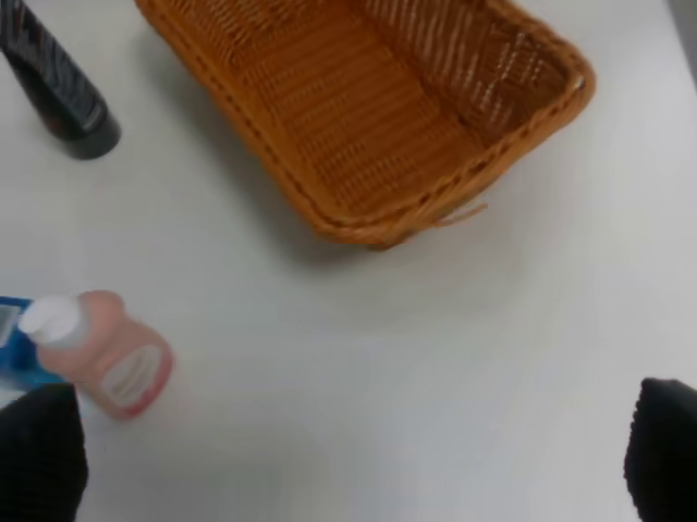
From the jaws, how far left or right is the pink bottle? 12.2cm left.
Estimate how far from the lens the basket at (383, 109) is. 49.2cm.
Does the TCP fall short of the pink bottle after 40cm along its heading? No.
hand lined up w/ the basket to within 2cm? No.
